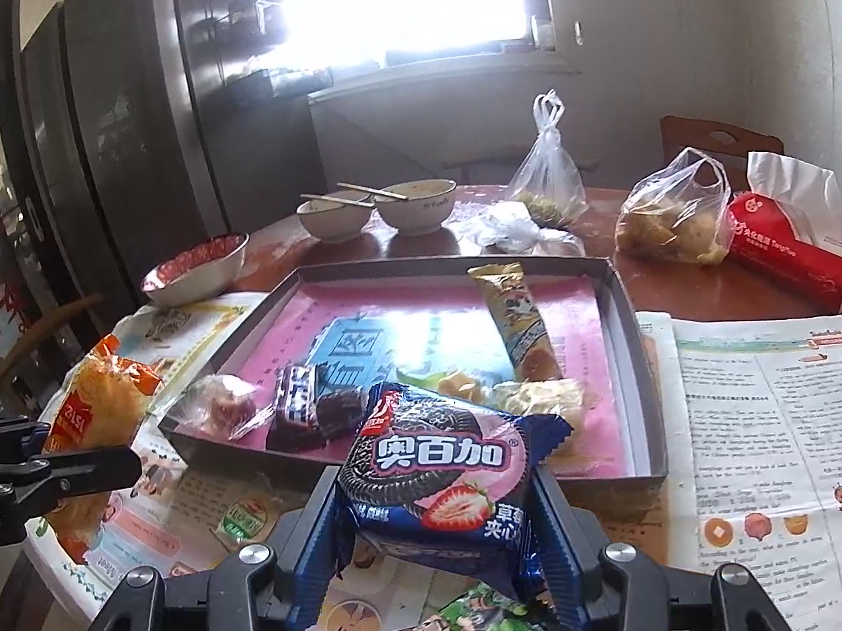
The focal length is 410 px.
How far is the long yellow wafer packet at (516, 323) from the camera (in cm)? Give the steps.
Actual span ≈ 3.0 cm
Endpoints: (498, 331), (540, 314)
Span in the image = √((540 - 498)² + (331 - 314)²) = 45 px
Distance = focal length · actual span / span in the image = 410 · 3.0 / 45 = 27.3 cm
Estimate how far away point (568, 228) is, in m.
0.501
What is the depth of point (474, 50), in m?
1.032
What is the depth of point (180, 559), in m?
0.188
